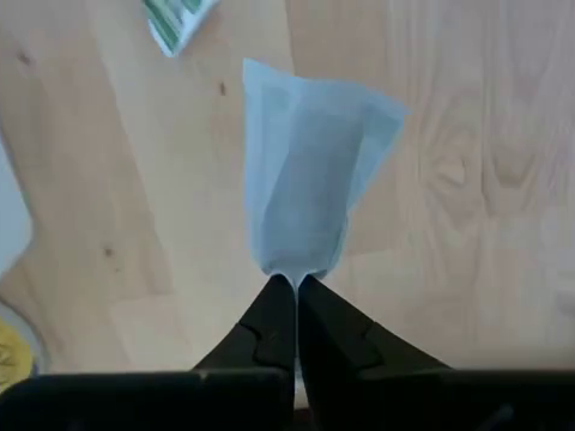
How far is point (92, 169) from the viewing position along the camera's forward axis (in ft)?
0.68

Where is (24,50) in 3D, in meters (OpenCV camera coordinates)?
(-0.130, -0.082, 0.180)

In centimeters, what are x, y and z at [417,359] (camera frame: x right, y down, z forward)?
(2.0, 2.3, 6.2)

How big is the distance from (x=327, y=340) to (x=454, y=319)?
0.720 feet

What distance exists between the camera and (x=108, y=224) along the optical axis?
219mm

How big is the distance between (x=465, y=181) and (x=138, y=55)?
186 mm

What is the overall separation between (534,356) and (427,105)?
0.19 meters

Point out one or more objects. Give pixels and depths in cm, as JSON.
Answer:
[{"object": "pale sachet", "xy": [313, 168], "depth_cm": 10.5}]

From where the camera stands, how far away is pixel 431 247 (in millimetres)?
239

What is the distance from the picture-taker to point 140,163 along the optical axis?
0.21 m

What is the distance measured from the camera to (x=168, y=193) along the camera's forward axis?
0.703 feet

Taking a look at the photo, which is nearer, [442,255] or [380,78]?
[380,78]

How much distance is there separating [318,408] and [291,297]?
2.3 centimetres

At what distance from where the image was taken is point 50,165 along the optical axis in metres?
0.20

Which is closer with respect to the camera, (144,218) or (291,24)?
(291,24)

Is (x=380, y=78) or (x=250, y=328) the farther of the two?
(x=380, y=78)

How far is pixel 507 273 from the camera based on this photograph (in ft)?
0.82

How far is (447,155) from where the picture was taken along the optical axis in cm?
21.8
